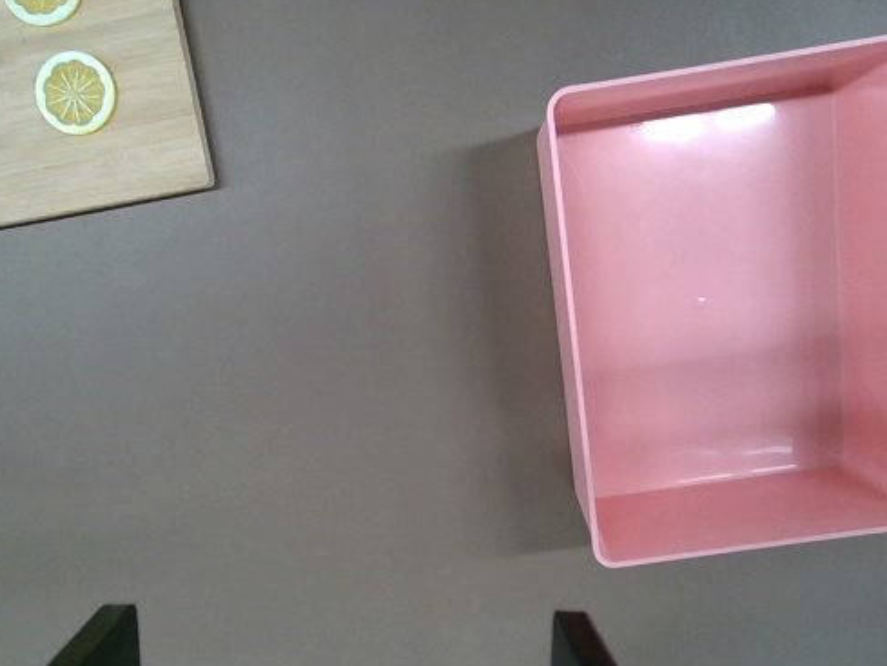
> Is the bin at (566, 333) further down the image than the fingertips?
No.
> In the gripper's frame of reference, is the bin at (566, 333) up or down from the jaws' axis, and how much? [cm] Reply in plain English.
The TCP, moving up or down in the tool frame to center on the bin at (566, 333), needs to go 4.7 cm up.
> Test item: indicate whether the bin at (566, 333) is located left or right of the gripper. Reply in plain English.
Horizontally, the bin at (566, 333) is offset from the gripper to the right.
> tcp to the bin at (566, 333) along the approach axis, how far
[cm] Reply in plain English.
The forward distance from the fingertips along the gripper's pointing direction to the bin at (566, 333) is 33.4 cm.
